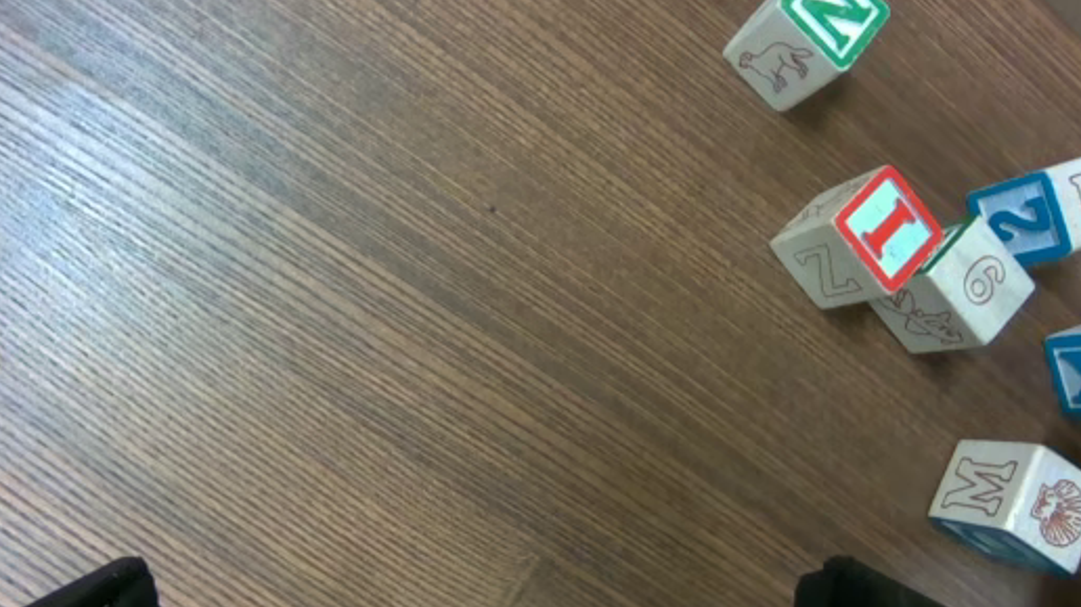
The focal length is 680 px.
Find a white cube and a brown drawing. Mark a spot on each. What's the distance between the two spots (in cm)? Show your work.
White cube: pixel (952, 310), depth ≈ 20.7 cm
Brown drawing: pixel (1063, 507), depth ≈ 20.7 cm
Difference across the image ≈ 7.0 cm
Depth difference = 20.7 − 20.7 = 0.0 cm
Distance = √(difference across the image² + depth difference²) = √(7.0² + 0.0²) = 7.0 cm
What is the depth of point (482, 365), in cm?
20.2
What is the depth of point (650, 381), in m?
0.213
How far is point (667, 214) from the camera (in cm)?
22.0
